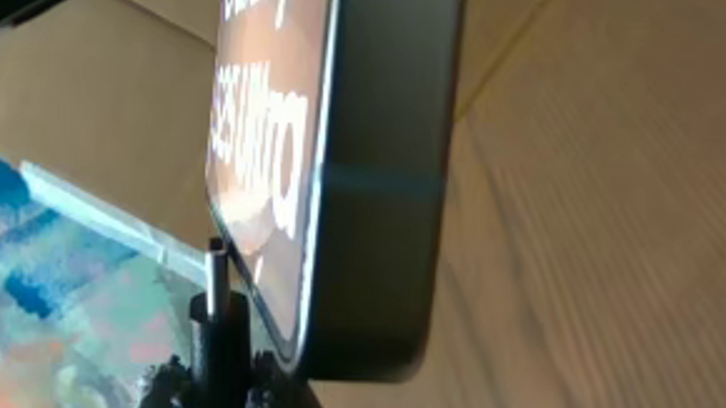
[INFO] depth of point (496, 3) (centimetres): 70
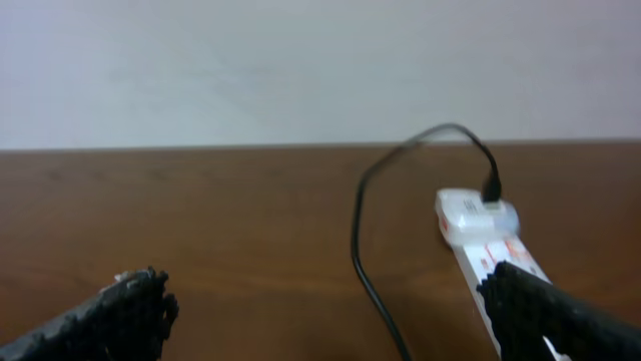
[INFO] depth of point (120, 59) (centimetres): 56
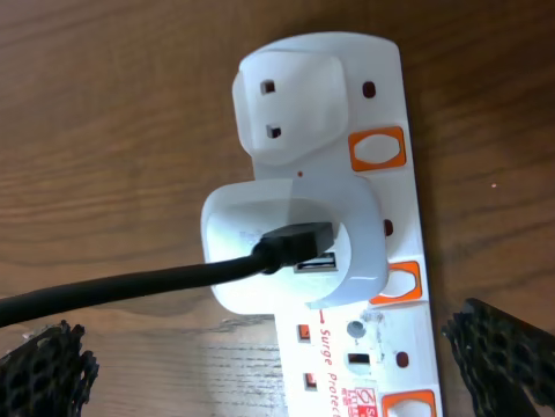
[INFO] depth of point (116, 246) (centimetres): 23
